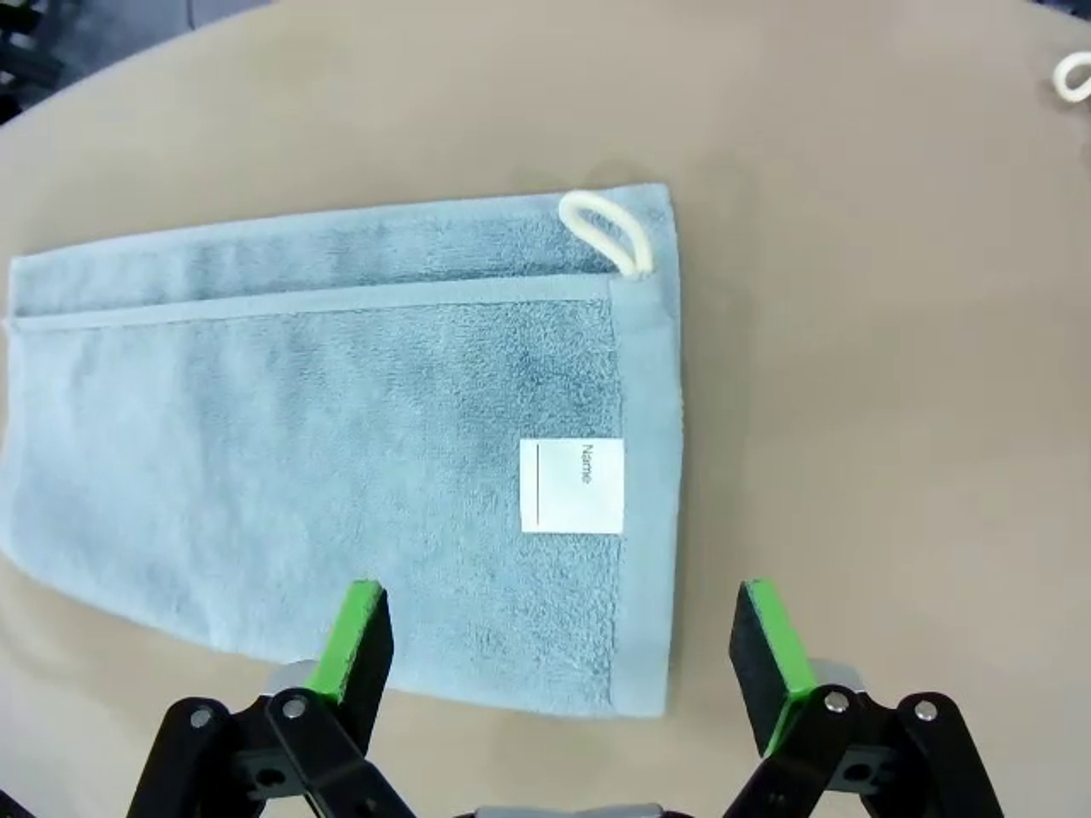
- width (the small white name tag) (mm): 35
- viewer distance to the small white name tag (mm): 207
